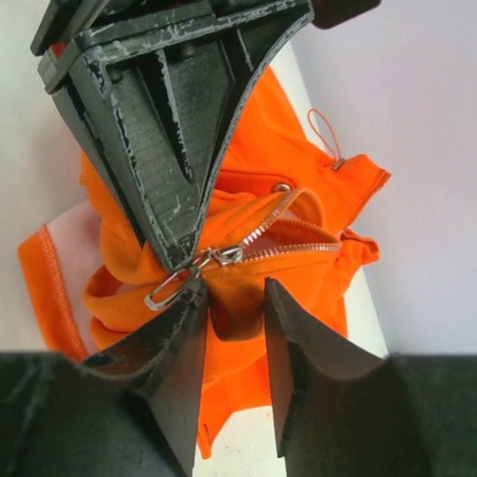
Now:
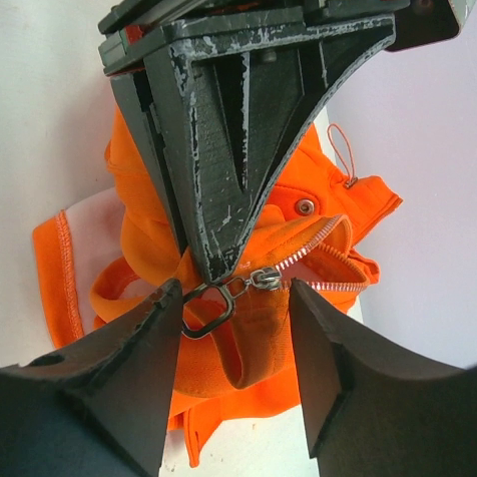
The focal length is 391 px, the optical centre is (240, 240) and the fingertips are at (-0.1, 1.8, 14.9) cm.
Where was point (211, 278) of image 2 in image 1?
[171, 265]
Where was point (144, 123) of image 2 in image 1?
[85, 131]
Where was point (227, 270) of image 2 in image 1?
[187, 256]
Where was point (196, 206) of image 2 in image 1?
[142, 200]
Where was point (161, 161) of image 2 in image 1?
[106, 164]
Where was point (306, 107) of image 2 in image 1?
[237, 93]
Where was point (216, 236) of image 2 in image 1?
[169, 226]
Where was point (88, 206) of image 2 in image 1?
[69, 218]
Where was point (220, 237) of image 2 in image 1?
[174, 226]
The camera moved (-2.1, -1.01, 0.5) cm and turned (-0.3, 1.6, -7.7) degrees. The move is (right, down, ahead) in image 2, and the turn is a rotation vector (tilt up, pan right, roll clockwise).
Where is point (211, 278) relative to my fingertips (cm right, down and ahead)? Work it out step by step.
Same point in image 1: (171, 265)
Lens distortion: small
Corrected for the turn = (171, 265) rotated by (0.3, -1.6, 7.7) degrees = (157, 253)
Shift in x = 157 - 211 = -54 px
Pixels from centre = 157 - 240 = -83 px
Depth = (focal length * move right - pixels from centre * move ahead) / shift = (391 * (-2.1) - (-83) * 0.5) / (-54) = (-821.1 - (-41.5)) / (-54) = -779.6 / (-54) = 14.4 cm
Right of the camera = (x - centre x) * depth / focal length = (211 - 240) * 14.4 / 391 = -1.1 cm
Down from the camera = (y - centre y) * depth / focal length = (278 - 240) * 14.4 / 391 = 1.4 cm
Offset = (right, down, depth) - fingertips = (-1.1, 1.4, 14.4) - (-0.1, 1.8, 14.9) = (-1.0, -0.4, -0.5) cm
Between the fingers? yes
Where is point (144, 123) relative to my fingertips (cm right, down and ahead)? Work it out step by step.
Same point in image 1: (85, 131)
Lens distortion: small
Corrected for the turn = (85, 131) rotated by (0.3, -1.6, 7.7) degrees = (88, 107)
Shift in x = 88 - 144 = -56 px
Pixels from centre = 88 - 240 = -152 px
Depth = (focal length * move right - pixels from centre * move ahead) / shift = (391 * (-2.1) - (-152) * 0.5) / (-56) = (-821.1 - (-76)) / (-56) = -745.1 / (-56) = 13.3 cm
Right of the camera = (x - centre x) * depth / focal length = (144 - 240) * 13.3 / 391 = -3.3 cm
Down from the camera = (y - centre y) * depth / focal length = (123 - 240) * 13.3 / 391 = -4.0 cm
Offset = (right, down, depth) - fingertips = (-3.3, -4.0, 13.3) - (-0.1, 1.8, 14.9) = (-3.2, -5.8, -1.6) cm
Between the fingers? no
